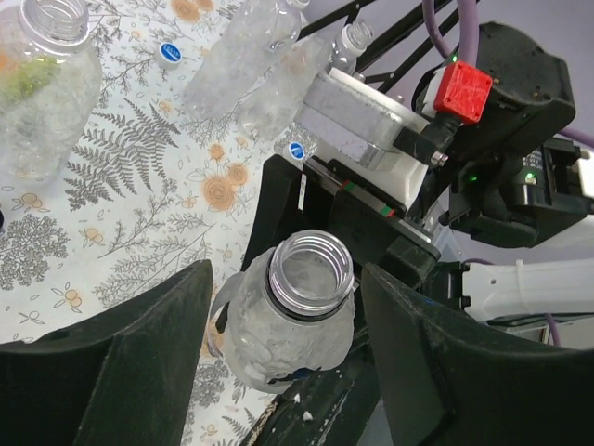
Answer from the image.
Operator: is the gripper right of the bottle seen at (263, 30)
True or false?
Robot: true
Operator: L/R offset to the blue label seen at (170, 51) from the tips? Measure in centimeters.
Robot: left by 14.8 centimeters
Operator: With 20 centimeters more along my pointing direction, would I still be short of the blue label seen at (170, 51)? True or false?
Robot: true
Operator: Estimate depth: the bottle seen at (263, 30). Measure in centimeters.
Robot: 34.6 centimeters
